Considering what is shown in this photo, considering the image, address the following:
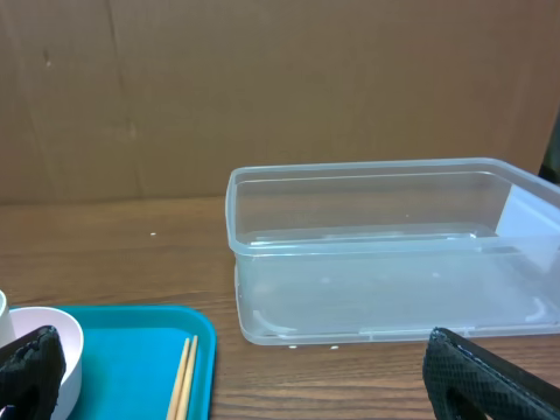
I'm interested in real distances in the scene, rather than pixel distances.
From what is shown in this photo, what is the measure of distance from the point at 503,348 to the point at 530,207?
0.155 m

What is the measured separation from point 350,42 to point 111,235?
0.434 m

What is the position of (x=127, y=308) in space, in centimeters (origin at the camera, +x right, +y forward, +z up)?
(-14.6, 34.9, -9.4)

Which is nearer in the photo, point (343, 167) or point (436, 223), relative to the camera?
point (343, 167)

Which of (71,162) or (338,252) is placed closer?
(338,252)

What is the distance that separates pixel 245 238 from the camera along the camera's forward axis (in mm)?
468

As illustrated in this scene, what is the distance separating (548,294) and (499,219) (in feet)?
0.438

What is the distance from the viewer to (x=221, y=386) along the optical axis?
0.976 ft

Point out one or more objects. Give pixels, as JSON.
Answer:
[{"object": "small white bowl", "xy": [74, 363]}]

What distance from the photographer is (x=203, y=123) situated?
57.5 cm

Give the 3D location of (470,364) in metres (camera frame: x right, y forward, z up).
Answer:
(0.038, 0.080, -0.031)

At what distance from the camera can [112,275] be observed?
0.427 metres

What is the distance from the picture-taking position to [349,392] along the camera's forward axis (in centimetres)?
29.9

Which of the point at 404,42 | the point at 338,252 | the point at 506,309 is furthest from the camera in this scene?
the point at 404,42

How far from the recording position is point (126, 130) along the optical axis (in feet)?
1.857

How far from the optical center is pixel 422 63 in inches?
22.51

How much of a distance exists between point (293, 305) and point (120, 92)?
416mm

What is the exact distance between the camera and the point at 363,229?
0.493 m
